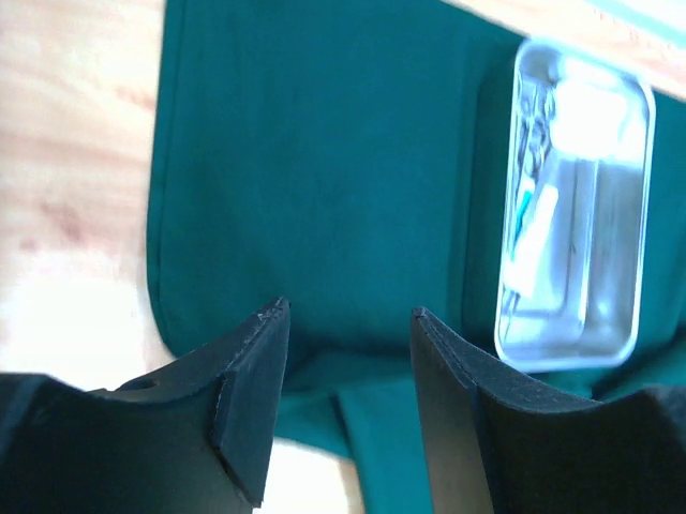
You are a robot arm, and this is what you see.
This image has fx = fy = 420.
### depth of the tray at (634, 246)
Answer in a sentence.
In camera coordinates, the tray at (634, 246) has a depth of 35.7 centimeters.

### Find the depth of the small white packet at (533, 237). Answer in a sentence.
Relative to the camera, the small white packet at (533, 237) sits at a depth of 33.8 centimeters.

### Relative to the camera, is pixel (194, 416) farther off than pixel (45, 277)? True or false?
False

### How long would a straight line from pixel (534, 221) to the tray at (634, 246) be? Tell me briefly.
From pixel (534, 221) to the tray at (634, 246) it is 9.9 centimeters.

### Find the depth of pixel (577, 85). Answer in a sentence.
From where the picture was taken, pixel (577, 85) is about 36.0 centimeters away.

### I'm wondering how far the small white packet at (533, 237) is from pixel (296, 405). Answer in a sentence.
Going straight from pixel (296, 405) to the small white packet at (533, 237) covers 22.6 centimeters.

### Checking: how far is pixel (611, 182) from my camera right now? Tell me briefly.
Pixel (611, 182) lies at roughly 37.9 centimeters from the camera.

